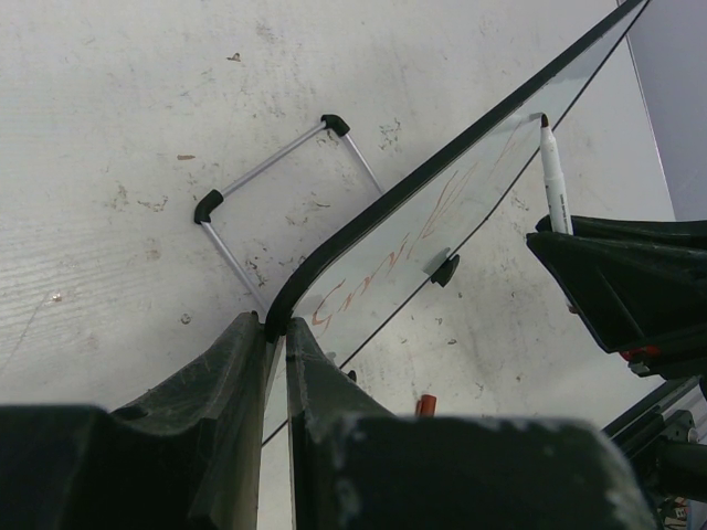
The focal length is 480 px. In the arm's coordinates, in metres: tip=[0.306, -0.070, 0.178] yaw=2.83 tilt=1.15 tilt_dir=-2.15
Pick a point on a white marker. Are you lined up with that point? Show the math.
White marker: at (560, 223)
Going straight down, the gripper lands at: (144, 342)
Gap right in the image ≈ 0.199 m
Gap up in the image ≈ 0.069 m
Image right, in the arm's axes = (cos(yaw), sin(yaw)) = (cos(2.83), sin(2.83)) = (-0.952, 0.307)
Image up, in the arm's axes = (-sin(yaw), cos(yaw)) = (-0.307, -0.952)
Move = gap right · image right + gap up · image up = 0.199 · (-0.952, 0.307) + 0.069 · (-0.307, -0.952) = (-0.211, -0.005) m
Goal = tip + move = (0.306, -0.070) + (-0.211, -0.005) = (0.095, -0.075) m
Length of the move = √((-0.211)² + (-0.005)²) = 0.211 m
Lined up (within 0.02 m)? 0.211 ≥ 0.02, so no
